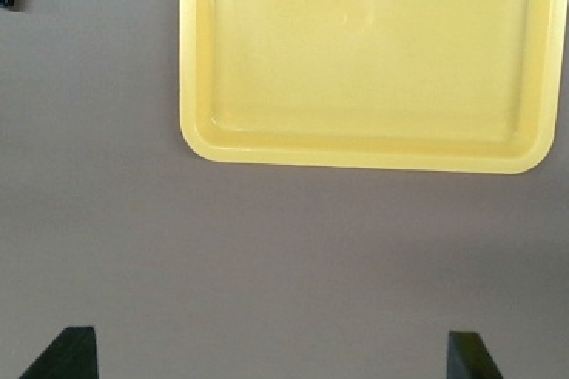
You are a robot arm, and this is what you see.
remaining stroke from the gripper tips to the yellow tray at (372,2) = 15.5 in
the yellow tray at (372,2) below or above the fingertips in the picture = above
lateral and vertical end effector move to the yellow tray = right 2.5 in, up 5.0 in
